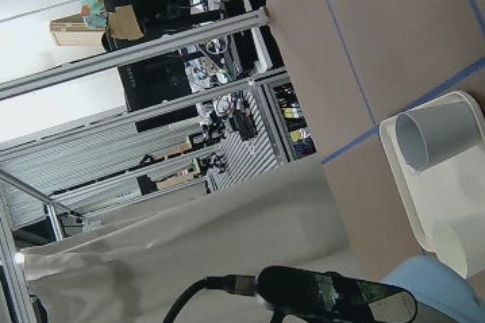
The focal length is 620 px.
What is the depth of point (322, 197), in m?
2.055
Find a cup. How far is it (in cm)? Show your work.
Position in the image: (434, 133)
Opposite edges: (398, 148), (473, 116)
Size in the image = sqrt((473 - 398)**2 + (148 - 116)**2) = 82 px
Physical size ~ 9.6 cm
Distance from the camera = focal length * physical size / size in the image = 620 * 9.6 / 82 = 72.6 cm
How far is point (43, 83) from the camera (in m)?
1.460
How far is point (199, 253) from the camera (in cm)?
200.4
